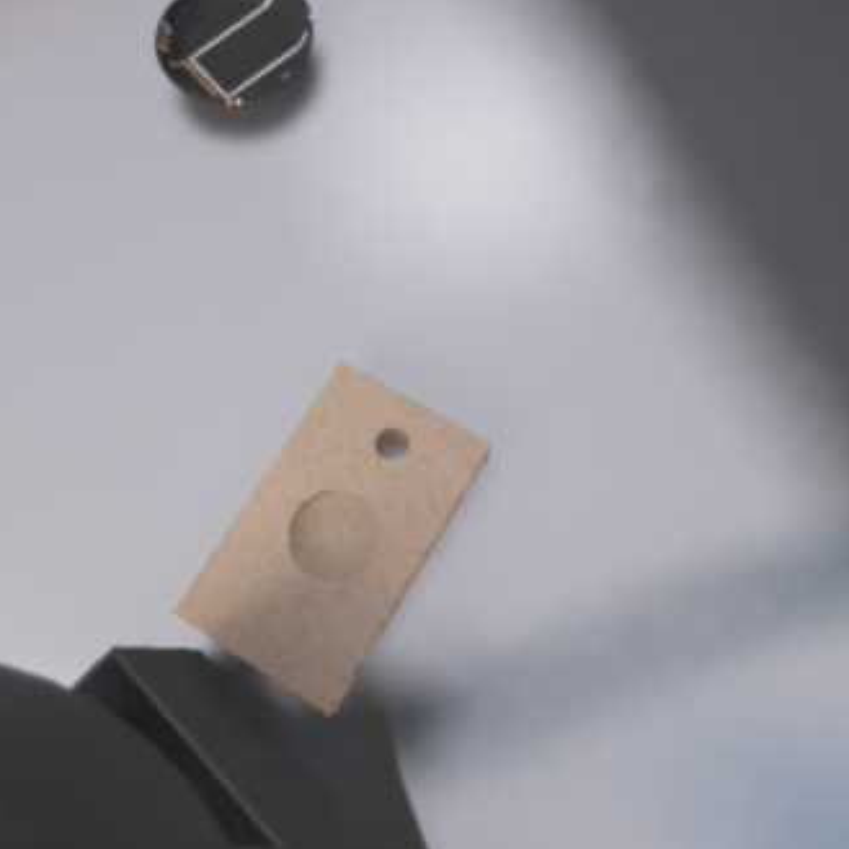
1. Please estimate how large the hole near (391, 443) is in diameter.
1.3 cm
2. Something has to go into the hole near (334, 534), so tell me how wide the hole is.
3.3 cm
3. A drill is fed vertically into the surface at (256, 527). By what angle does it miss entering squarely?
0°
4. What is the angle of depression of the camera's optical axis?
70°
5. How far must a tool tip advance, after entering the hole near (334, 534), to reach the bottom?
0.5 cm
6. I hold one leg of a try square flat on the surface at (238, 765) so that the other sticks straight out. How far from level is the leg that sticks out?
0°
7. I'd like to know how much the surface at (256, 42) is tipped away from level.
0°
